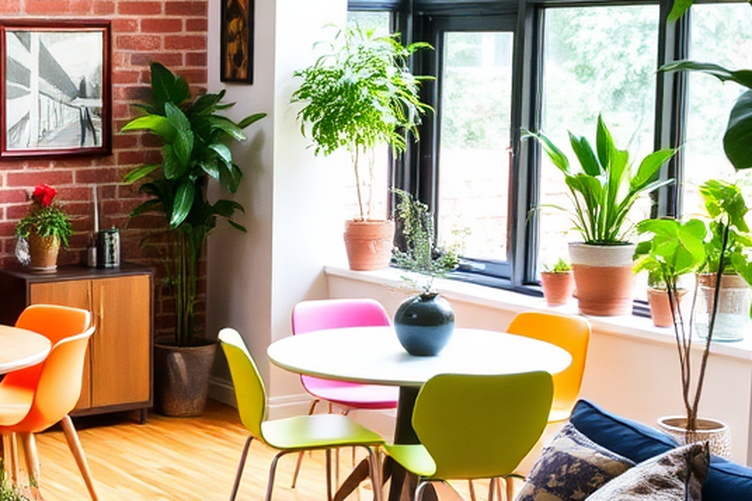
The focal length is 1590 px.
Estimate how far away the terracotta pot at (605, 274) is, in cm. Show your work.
Endpoints: (601, 244), (601, 315)
Real span ≈ 25.3 cm
Span in pixels = 315 - 244 = 71 px
Distance from the camera = focal length * real span / span in pixels = 1590 * 25.3 / 71 = 566.6 cm
